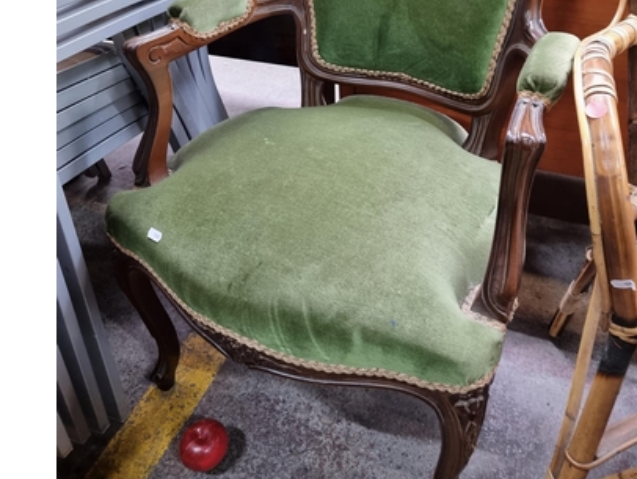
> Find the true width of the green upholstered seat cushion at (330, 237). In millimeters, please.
489 mm.
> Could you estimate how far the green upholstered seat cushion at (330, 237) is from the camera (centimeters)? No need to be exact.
111 cm.
